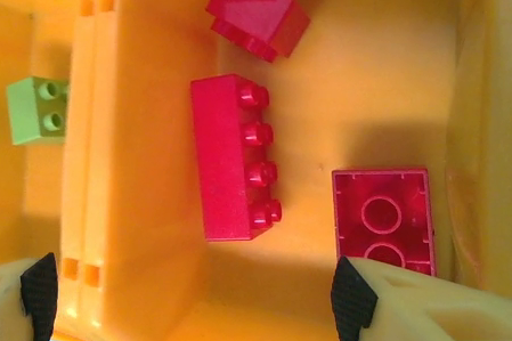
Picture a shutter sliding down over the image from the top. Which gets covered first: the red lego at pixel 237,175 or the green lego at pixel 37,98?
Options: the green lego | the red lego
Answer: the green lego
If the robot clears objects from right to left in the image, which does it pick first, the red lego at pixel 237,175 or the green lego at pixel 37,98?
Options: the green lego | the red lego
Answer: the red lego
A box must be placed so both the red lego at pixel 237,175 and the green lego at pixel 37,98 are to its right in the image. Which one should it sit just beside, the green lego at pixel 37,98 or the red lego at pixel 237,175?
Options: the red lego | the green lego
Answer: the green lego
